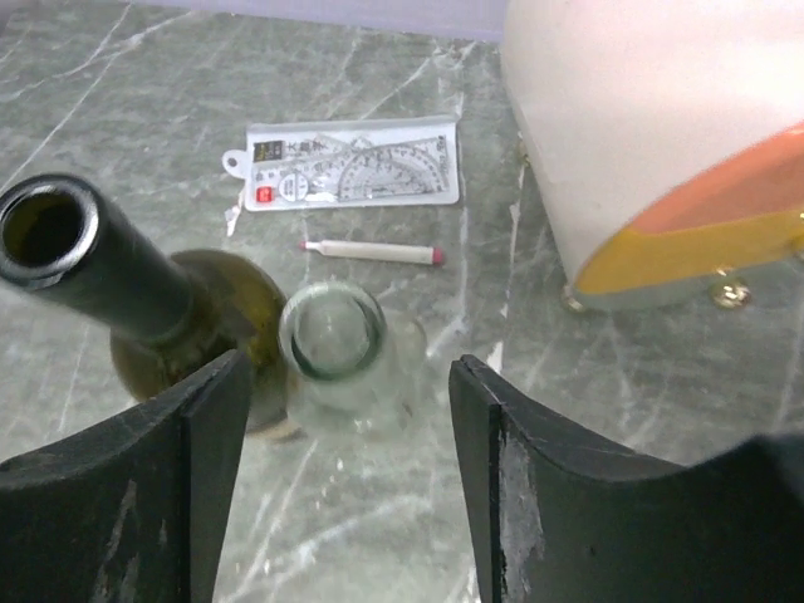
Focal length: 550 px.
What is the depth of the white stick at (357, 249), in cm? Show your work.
Real span ≈ 11.3 cm
Endpoints: (300, 245), (443, 257)
Apparent span = √((443 − 300)² + (257 − 245)²) = 144 px
Distance from the camera = focal length × real span / apparent span = 550 × 11.3 / 144 = 43.2 cm
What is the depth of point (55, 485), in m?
0.061
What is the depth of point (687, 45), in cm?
21.4
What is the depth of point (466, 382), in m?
0.128
